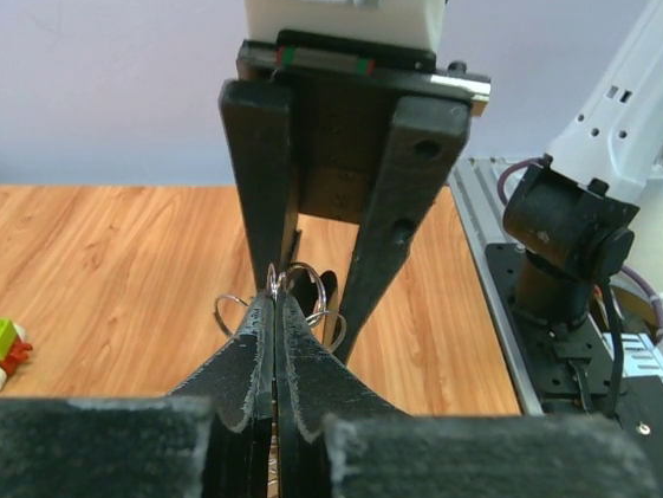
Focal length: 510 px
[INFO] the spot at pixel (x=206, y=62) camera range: 67.0 centimeters
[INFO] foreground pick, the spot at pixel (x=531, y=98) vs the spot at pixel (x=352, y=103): the spot at pixel (x=352, y=103)
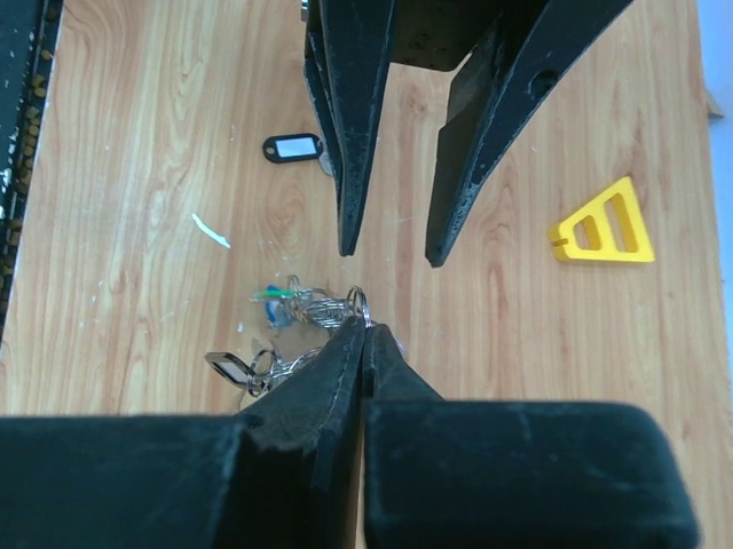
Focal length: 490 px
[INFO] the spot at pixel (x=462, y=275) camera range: 43.4 centimeters
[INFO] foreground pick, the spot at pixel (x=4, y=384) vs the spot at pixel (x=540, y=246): the spot at pixel (x=4, y=384)
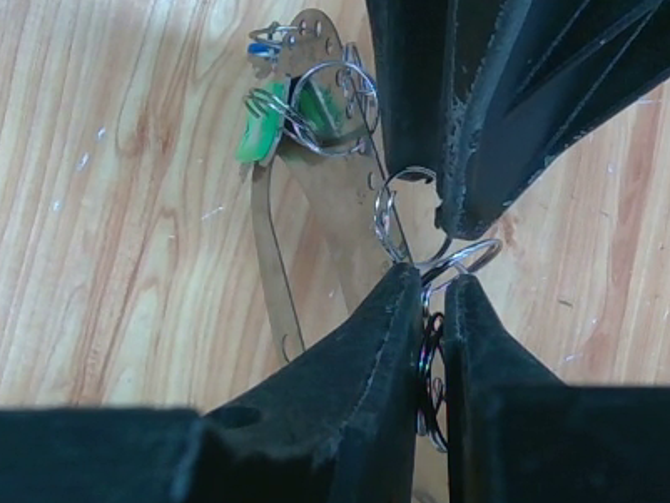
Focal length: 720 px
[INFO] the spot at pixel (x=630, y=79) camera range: 13.6 centimeters
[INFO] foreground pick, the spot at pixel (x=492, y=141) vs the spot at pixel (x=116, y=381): the spot at pixel (x=492, y=141)
